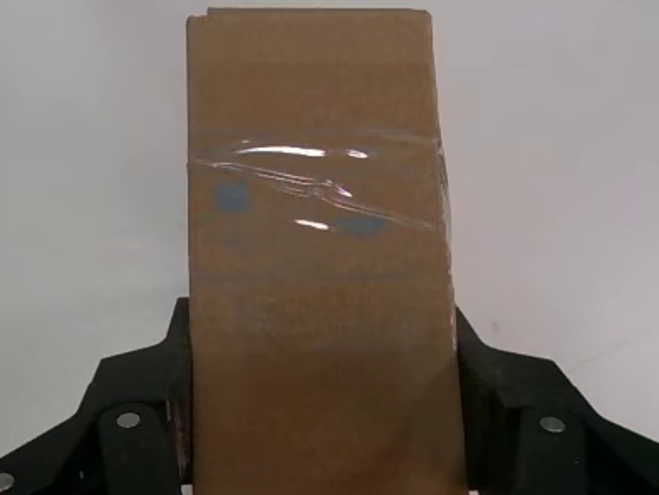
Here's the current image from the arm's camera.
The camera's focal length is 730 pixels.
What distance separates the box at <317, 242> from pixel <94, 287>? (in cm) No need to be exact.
Roughly 25 centimetres in a straight line.
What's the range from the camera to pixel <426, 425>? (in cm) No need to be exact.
14 centimetres or so.
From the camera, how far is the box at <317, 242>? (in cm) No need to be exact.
It's 15 centimetres away.
